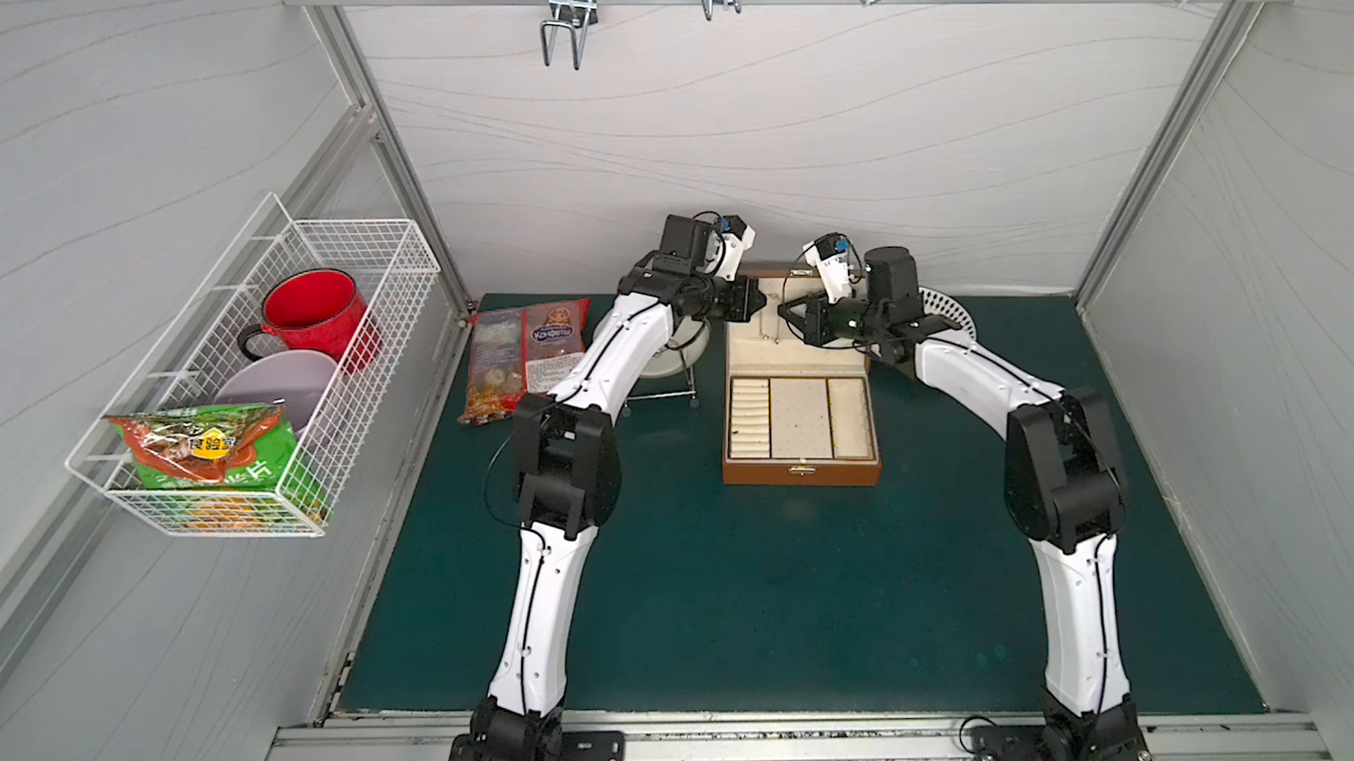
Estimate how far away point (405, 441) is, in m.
1.093
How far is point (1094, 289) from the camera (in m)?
1.233
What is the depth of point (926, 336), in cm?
75.7
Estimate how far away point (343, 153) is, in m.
0.865
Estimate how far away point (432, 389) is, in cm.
116.8
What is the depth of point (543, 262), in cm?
118.3
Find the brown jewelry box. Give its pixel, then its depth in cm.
(800, 414), 99.9 cm
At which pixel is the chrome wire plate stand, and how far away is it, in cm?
(691, 393), 106.8 cm
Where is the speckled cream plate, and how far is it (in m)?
(686, 342), 0.904 m
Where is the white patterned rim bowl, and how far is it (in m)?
(933, 303), 1.201 m
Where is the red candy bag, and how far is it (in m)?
(516, 353), 1.095 m
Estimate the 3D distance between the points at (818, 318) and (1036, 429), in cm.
35.6
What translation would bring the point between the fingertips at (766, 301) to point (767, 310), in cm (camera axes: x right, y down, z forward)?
0.3, 1.3, 0.8
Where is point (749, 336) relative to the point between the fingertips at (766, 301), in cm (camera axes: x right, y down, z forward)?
-2.4, 5.2, 4.2
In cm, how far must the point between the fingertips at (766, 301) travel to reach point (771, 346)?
8.4
